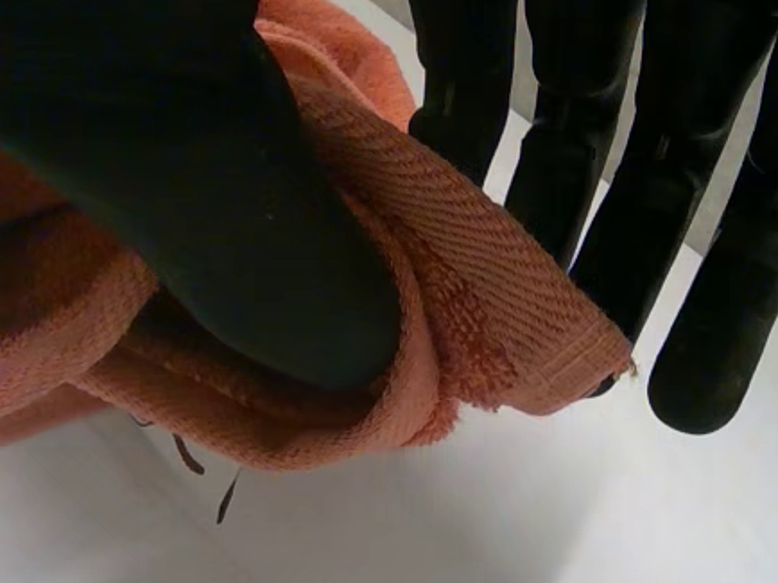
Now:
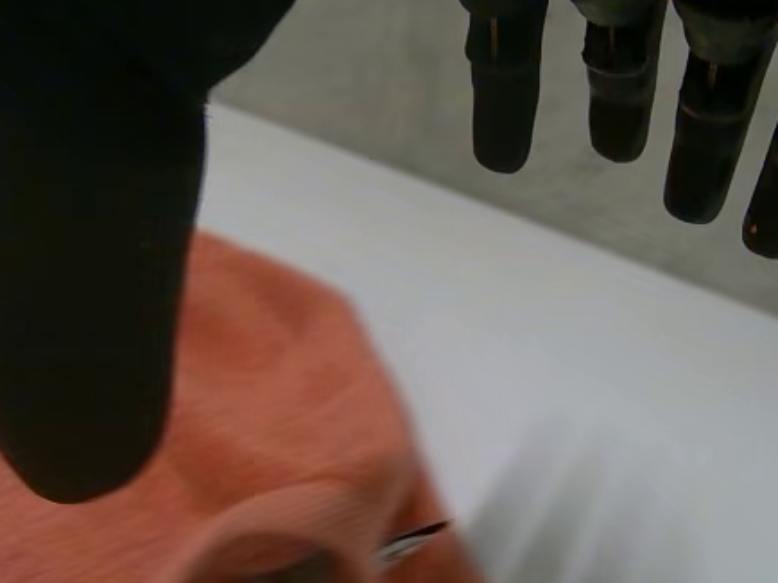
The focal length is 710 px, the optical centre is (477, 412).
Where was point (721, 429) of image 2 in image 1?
out of view
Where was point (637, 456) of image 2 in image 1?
[707, 446]
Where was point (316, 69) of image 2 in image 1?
out of view
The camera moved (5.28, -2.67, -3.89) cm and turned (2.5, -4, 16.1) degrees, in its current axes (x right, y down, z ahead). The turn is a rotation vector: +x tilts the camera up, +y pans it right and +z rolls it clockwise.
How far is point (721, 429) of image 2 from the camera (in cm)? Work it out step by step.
Same point in image 1: out of view, so can't triangulate
Estimated depth ≈ 41.8 cm
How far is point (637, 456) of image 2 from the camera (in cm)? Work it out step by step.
Same point in image 1: (707, 446)
Lens distortion: small
Corrected for the turn = (707, 446) rotated by (-2.5, 4, -16.1) degrees = (768, 404)
Disparity in x = 768 - 637 = 131 px
Pixels from centre = 768 - 477 = 291 px
Depth = (focal length * move right - pixels from centre * move ahead) / disparity = (710 * 5.28 - 291 * (-3.89)) / 131 = (3748.8 - (-1131.99)) / 131 = 4880.79 / 131 = 37.3 cm
